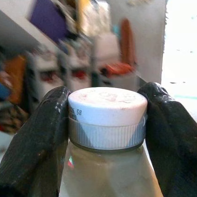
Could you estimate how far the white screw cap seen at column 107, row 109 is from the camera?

~7.3 cm

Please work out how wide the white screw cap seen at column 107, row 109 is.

~3.3 cm

